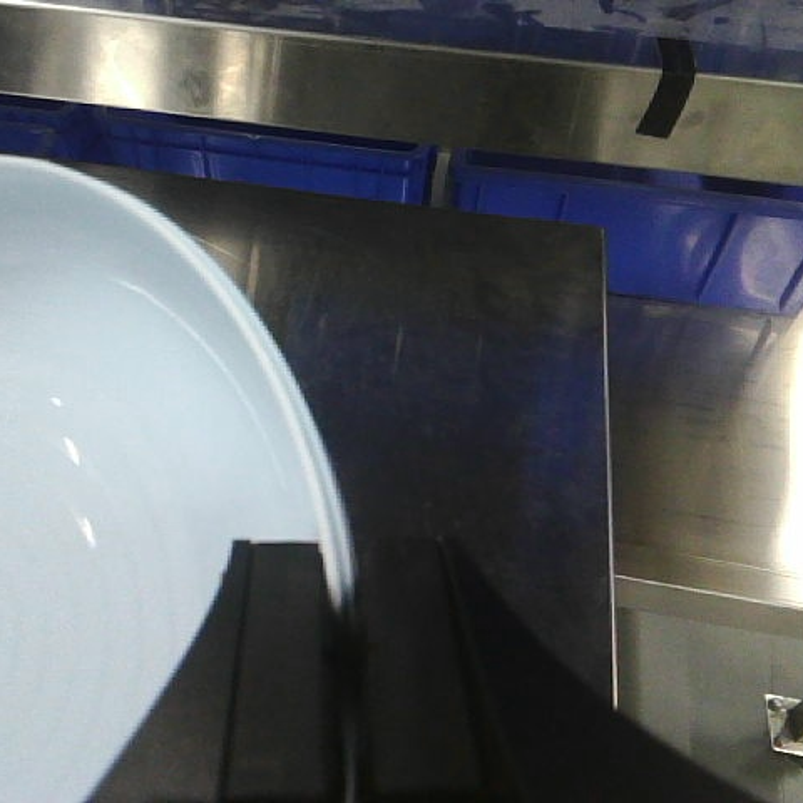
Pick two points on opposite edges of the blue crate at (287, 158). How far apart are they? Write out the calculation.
Real size ≈ 42.6 cm
Edge pixels: (99, 136), (428, 176)
Size in the image = sqrt((428 - 99)^2 + (176 - 136)^2) = 331 px
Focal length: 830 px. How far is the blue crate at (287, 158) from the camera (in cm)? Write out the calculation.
Distance from the camera = focal length * real size / size in the image = 830 * 42.6 / 331 = 106.8 cm
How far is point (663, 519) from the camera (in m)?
0.863
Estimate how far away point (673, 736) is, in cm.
110.6
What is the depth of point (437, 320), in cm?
44.9
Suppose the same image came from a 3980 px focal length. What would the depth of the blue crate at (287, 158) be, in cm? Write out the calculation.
Distance from the camera = focal length * real size / size in the image = 3980 * 42.6 / 331 = 512.2 cm
